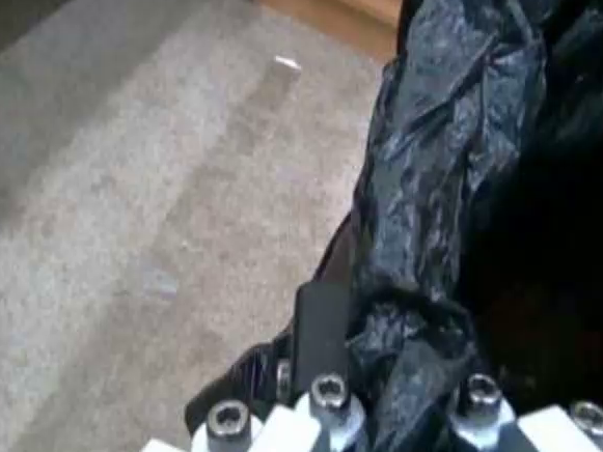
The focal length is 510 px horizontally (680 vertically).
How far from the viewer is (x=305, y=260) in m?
0.589

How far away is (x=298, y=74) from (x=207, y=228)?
1.035 ft

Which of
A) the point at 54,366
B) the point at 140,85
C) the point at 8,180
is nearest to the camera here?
the point at 54,366

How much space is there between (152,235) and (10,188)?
0.156 meters

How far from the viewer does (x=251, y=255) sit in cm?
57.8

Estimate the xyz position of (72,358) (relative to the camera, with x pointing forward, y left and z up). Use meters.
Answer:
(0.462, 0.206, -0.090)

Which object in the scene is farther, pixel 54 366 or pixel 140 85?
pixel 140 85

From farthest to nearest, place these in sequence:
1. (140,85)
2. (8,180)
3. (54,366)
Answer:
(140,85)
(8,180)
(54,366)

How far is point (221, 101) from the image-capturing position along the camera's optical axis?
739 millimetres

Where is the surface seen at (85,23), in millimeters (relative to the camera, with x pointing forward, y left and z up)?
(782, 317, 223)

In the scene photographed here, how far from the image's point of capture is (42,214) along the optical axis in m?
0.555

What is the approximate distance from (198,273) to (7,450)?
211mm

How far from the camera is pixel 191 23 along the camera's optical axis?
2.772 feet

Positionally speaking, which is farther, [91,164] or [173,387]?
[91,164]

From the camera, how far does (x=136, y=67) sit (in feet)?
2.432

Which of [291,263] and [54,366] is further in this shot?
[291,263]

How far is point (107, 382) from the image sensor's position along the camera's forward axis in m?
0.455

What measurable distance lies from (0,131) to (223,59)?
317 mm

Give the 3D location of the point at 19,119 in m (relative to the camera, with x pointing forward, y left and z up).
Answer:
(0.633, 0.337, 0.094)

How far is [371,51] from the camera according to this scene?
36.17 inches

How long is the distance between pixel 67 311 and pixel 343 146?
40.3 centimetres

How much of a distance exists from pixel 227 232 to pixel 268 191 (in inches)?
3.15

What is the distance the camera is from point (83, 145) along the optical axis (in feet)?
2.059
